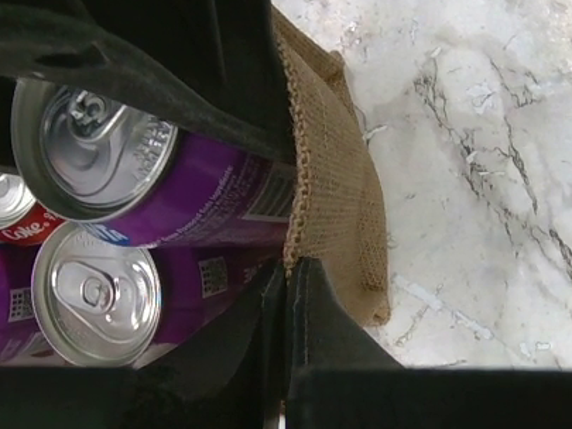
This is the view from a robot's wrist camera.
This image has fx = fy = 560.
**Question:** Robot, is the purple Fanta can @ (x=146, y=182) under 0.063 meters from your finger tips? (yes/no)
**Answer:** Yes

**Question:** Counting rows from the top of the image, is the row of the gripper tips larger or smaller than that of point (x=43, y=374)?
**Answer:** Smaller

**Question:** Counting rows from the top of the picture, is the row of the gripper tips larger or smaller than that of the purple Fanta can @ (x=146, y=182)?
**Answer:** Larger

